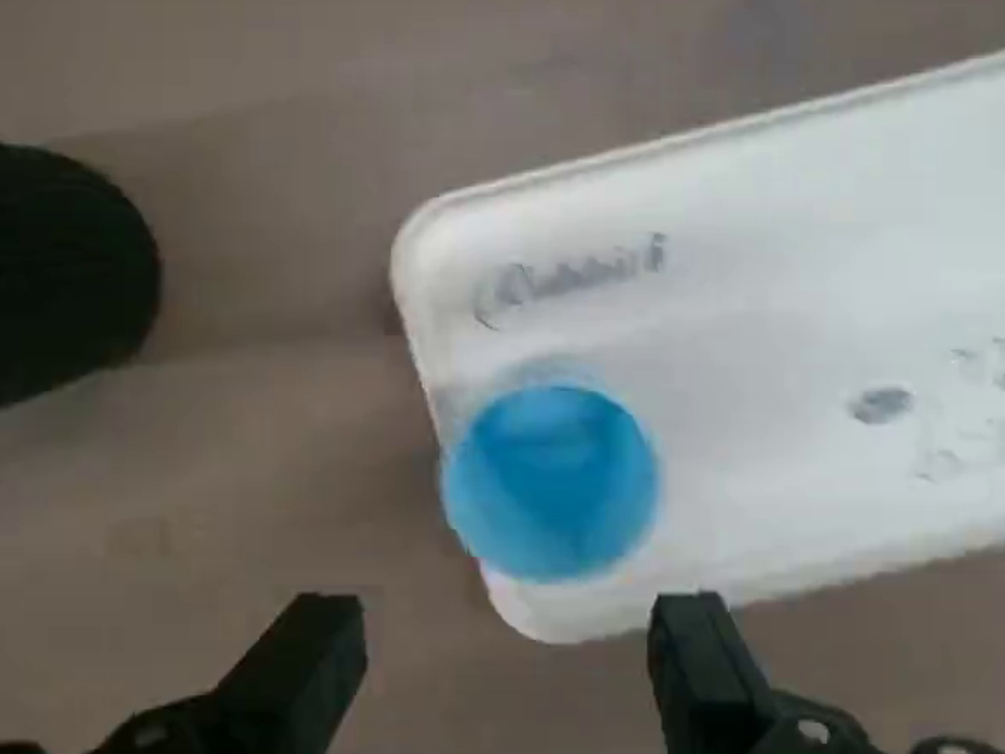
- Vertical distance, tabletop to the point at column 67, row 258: 5.8cm
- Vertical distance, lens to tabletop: 29.7cm
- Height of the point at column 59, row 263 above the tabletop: 6.4cm
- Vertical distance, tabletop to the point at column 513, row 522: 7.6cm
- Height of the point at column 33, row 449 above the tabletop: 0.0cm
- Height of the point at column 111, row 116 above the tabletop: 0.0cm
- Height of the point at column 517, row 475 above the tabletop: 6.7cm
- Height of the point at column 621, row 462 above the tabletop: 7.0cm
